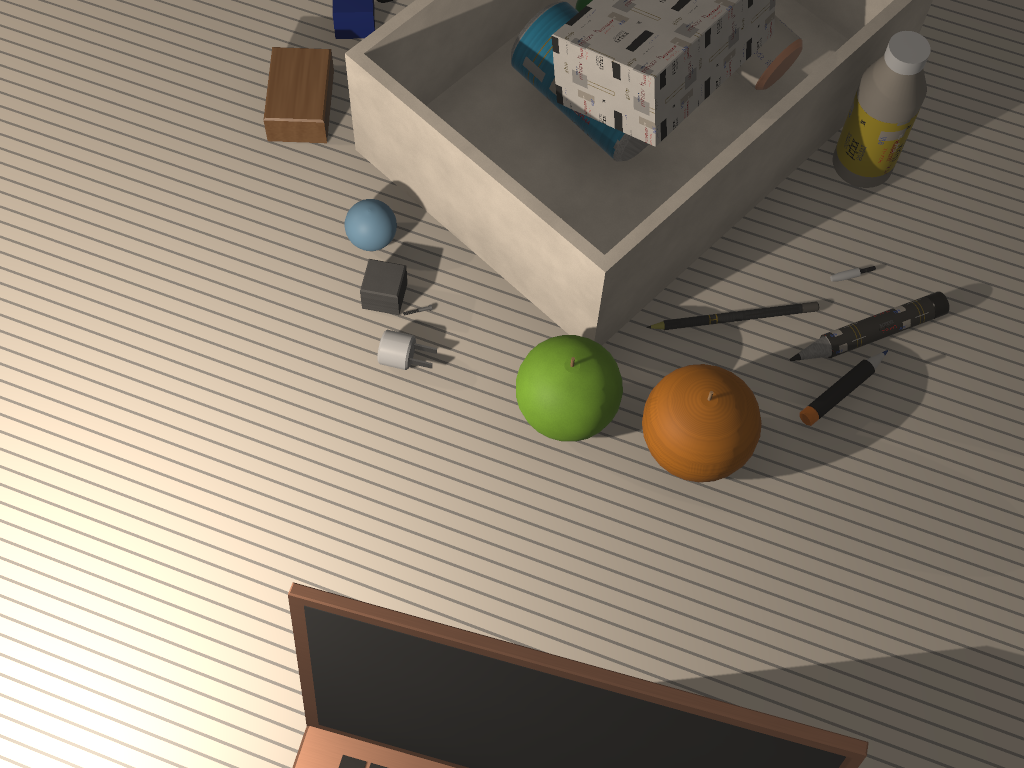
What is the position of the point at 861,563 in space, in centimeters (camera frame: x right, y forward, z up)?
(24.6, 105.8, -12.6)

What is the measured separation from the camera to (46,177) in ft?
3.886

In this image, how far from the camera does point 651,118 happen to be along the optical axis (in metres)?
1.083

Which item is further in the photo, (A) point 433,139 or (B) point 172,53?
(B) point 172,53

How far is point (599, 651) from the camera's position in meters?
1.025

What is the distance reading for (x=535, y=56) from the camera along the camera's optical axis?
1.160m

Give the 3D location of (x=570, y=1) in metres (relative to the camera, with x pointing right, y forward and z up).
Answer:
(0.050, 1.274, 0.324)

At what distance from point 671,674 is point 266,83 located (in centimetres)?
58.0

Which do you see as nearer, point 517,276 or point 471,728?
point 471,728

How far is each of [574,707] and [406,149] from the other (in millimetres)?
472

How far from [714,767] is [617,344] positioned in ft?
1.216

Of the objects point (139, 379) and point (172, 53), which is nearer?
point (139, 379)

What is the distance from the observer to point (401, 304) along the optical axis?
1.137m

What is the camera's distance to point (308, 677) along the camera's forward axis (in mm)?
915

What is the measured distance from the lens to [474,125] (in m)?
1.214

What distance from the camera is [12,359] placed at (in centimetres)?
111.2

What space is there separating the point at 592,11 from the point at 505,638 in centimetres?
46.0
